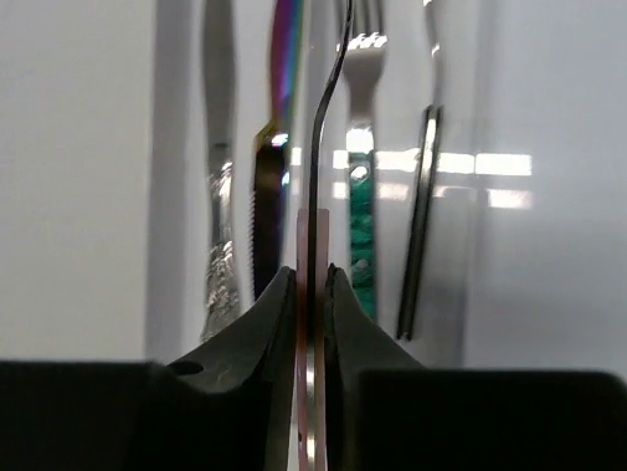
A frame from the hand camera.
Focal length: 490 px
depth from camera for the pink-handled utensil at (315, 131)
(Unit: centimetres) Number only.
25.4
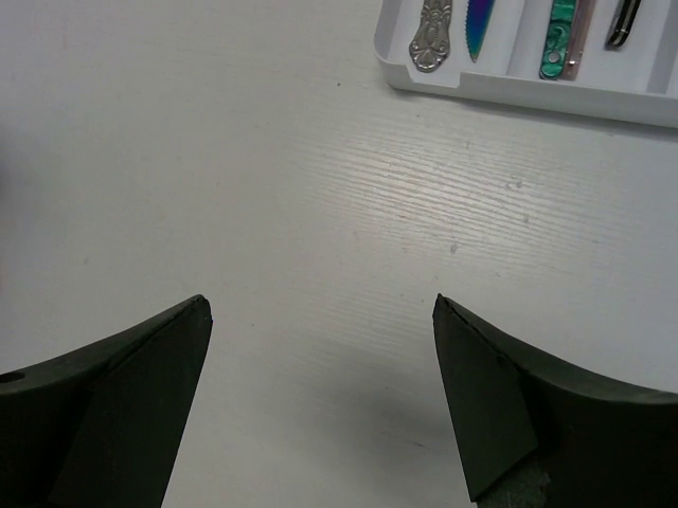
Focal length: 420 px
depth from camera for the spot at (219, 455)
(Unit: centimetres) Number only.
30.7
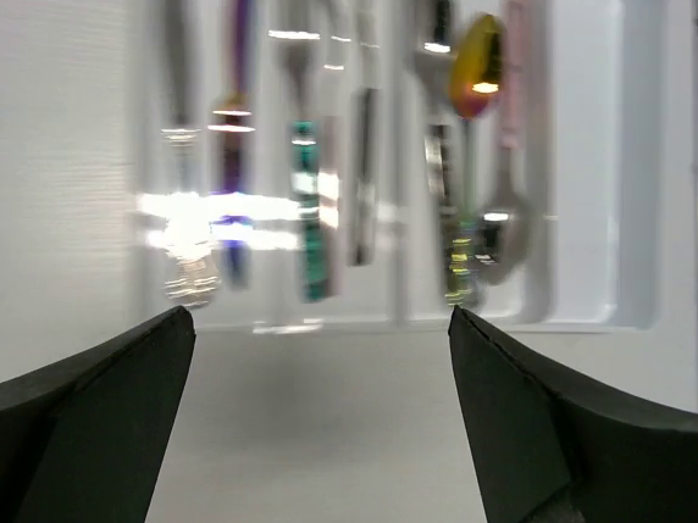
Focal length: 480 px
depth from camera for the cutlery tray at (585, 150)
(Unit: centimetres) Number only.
37.0
